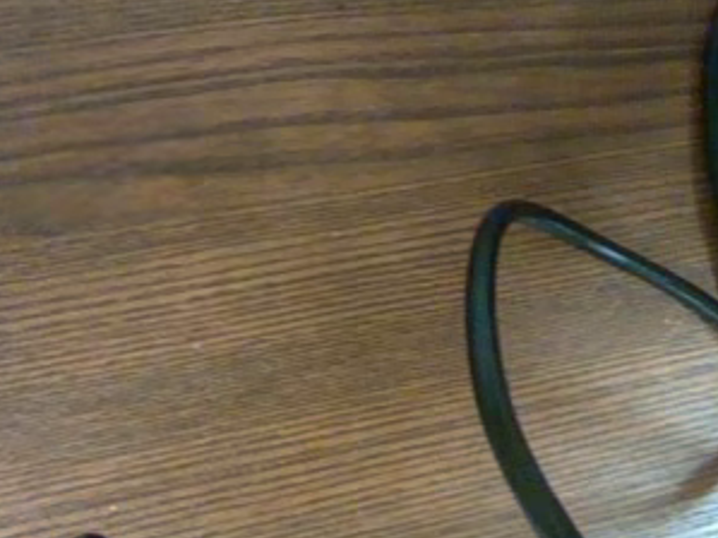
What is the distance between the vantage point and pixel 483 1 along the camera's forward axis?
0.21 m

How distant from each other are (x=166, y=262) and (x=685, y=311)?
0.444 feet

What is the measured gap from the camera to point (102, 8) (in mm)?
205

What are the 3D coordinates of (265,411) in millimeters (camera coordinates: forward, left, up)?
(195, 22, -35)

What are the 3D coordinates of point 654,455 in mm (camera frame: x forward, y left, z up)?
(199, -80, -50)

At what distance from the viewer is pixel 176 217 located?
0.20 metres

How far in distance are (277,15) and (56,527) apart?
0.13 metres

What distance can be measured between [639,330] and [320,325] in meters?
0.09

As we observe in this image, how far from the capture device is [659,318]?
20.3cm

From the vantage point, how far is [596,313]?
0.20 m

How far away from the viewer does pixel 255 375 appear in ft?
0.64

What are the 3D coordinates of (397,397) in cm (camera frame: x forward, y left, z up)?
(19.7, -1.0, -3.2)

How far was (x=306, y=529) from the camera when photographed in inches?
7.57

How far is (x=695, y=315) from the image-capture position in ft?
0.67

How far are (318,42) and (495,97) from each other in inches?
1.87

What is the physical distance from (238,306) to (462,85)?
81 mm

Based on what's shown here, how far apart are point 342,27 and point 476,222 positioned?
0.06 metres

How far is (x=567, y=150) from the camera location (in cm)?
20.7
